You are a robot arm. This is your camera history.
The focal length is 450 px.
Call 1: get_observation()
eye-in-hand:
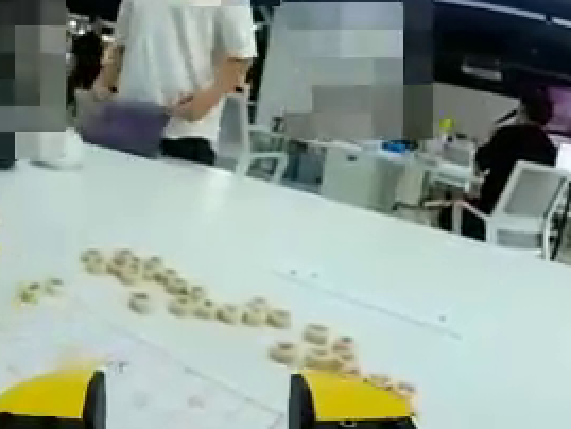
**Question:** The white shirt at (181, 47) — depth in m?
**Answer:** 1.35 m

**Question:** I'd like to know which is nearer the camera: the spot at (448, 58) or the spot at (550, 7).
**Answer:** the spot at (550, 7)

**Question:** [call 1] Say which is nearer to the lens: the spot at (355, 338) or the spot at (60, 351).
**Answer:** the spot at (60, 351)

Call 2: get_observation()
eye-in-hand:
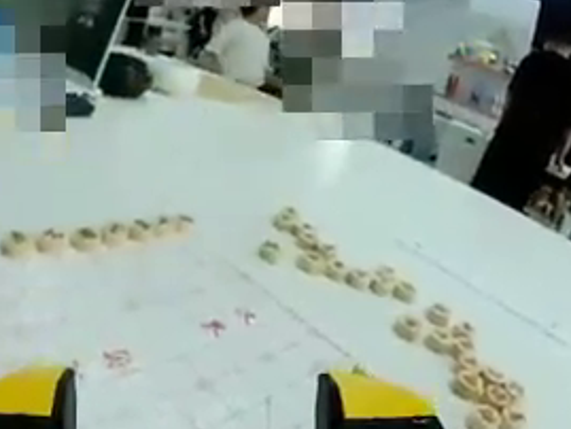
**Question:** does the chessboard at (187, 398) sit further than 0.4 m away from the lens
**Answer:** no

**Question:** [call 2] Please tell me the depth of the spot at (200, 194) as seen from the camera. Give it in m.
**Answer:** 0.56 m

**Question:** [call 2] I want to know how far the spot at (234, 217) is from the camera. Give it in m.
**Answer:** 0.54 m

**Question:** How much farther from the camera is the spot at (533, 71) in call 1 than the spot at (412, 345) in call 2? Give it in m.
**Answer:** 4.60 m

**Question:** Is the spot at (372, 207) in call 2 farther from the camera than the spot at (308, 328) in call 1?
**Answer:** yes

